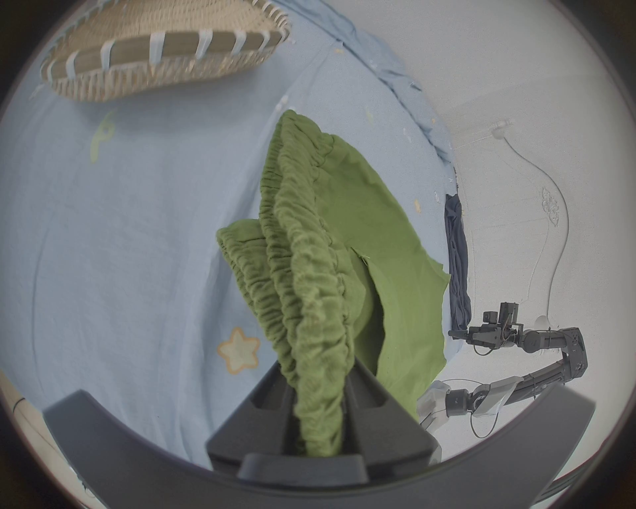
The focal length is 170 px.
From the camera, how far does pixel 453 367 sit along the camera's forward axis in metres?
0.648

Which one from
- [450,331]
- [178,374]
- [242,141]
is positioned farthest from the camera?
[450,331]

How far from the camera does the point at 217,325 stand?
0.111m

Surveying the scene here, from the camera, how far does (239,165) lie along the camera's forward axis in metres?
0.130

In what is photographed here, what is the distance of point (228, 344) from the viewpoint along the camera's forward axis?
11.4cm

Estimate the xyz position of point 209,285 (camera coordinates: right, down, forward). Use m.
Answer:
(-0.078, 0.022, 0.111)

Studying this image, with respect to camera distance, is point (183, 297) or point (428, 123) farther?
point (428, 123)

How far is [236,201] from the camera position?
0.418 feet

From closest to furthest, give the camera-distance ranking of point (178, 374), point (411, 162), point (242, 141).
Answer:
point (178, 374), point (242, 141), point (411, 162)

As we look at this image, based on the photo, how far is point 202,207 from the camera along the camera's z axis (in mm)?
112

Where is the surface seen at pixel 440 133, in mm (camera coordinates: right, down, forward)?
(578, -565, 585)

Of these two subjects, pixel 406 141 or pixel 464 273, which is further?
pixel 464 273

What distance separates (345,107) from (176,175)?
0.284 metres

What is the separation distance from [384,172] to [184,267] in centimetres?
32.0

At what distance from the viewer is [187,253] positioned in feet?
0.341

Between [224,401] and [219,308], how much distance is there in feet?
0.265

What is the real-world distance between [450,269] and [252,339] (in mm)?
622

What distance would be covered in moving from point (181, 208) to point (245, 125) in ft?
0.331

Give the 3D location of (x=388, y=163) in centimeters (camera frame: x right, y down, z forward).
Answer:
(13.8, -17.5, 29.4)

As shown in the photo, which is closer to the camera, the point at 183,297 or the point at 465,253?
the point at 183,297

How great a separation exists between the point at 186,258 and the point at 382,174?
30.5 centimetres

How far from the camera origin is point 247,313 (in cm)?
12.6

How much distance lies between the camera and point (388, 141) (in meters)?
0.314
